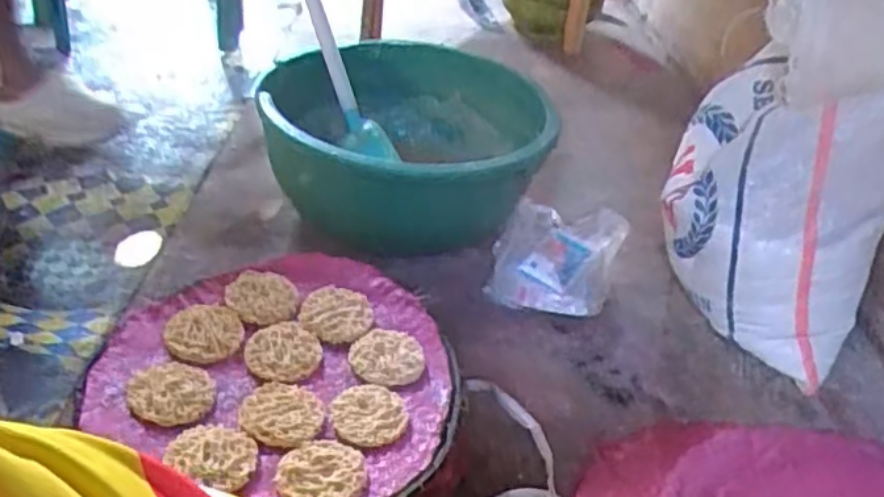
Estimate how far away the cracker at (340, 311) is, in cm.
85.0
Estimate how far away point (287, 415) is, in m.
0.726
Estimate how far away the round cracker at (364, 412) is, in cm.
74.2
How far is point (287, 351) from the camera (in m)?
0.784
